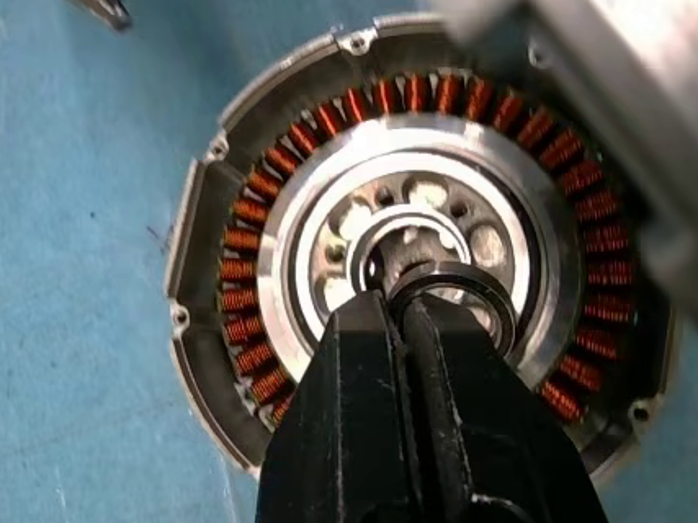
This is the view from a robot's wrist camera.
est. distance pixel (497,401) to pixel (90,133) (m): 0.14
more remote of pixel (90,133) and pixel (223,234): pixel (90,133)
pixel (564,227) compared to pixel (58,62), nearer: pixel (564,227)
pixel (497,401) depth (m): 0.07
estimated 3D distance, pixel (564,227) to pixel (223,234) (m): 0.06
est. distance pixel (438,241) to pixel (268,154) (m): 0.04
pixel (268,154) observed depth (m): 0.13
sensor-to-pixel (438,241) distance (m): 0.12
